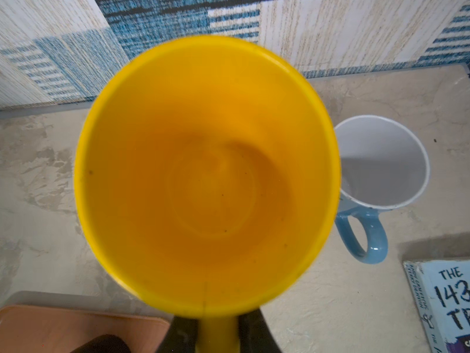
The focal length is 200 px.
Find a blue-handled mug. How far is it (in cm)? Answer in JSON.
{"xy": [384, 157], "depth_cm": 19.9}
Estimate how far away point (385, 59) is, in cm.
32.0
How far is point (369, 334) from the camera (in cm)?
21.4
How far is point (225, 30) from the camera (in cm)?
28.6
